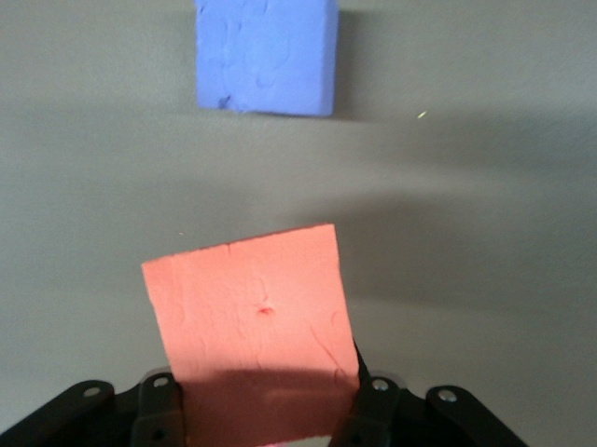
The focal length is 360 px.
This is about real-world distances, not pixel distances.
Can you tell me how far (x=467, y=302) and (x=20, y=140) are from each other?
1.131 ft

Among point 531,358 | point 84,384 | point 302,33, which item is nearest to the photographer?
point 84,384

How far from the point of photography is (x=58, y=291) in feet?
1.006

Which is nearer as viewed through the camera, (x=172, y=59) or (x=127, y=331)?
(x=172, y=59)

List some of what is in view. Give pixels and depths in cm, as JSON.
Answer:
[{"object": "orange block", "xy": [251, 317], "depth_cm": 10.7}, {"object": "purple-blue cube", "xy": [267, 55], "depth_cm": 16.4}]

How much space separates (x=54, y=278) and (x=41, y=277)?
0.013m

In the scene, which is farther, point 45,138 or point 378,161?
point 45,138

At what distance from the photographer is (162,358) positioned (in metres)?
0.309

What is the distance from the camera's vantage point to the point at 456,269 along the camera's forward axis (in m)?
0.240

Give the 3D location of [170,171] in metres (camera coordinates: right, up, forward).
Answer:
(-0.093, 0.039, 0.255)

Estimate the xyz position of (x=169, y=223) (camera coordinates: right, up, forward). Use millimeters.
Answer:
(-98, 3, 268)

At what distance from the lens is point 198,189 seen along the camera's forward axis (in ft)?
0.837

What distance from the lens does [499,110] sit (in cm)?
20.6

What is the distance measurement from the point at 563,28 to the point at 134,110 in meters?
0.260

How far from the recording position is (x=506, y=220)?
0.737 feet

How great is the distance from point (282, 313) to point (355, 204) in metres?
0.143

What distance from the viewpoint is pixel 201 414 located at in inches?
4.42

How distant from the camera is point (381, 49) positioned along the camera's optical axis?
8.18 inches
